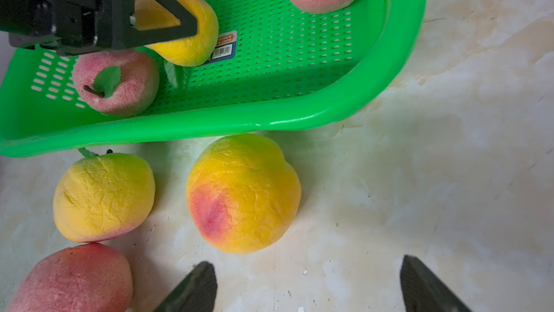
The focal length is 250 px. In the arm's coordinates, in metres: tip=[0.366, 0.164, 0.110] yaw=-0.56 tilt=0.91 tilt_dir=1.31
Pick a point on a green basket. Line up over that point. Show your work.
Green basket: pixel (309, 68)
Where the gripper would land: (356, 261)
Offset right in the picture ≈ -0.033 m
Offset up in the picture ≈ 0.156 m
Picture right, in the arm's axes = (cos(yaw), sin(yaw)) = (cos(-0.56), sin(-0.56)) = (0.847, -0.531)
Picture up, in the arm's axes = (-sin(yaw), cos(yaw)) = (0.531, 0.847)
Move = offset right · picture right + offset up · picture up = -0.033 · (0.847, -0.531) + 0.156 · (0.531, 0.847) = (0.055, 0.150) m
Target = tip + move = (0.366, 0.164) + (0.055, 0.150) = (0.421, 0.314) m
Distance to move = √(0.055² + 0.150²) = 0.160 m
Lined up already (within 0.02 m)? 0.160 ≥ 0.02, so no
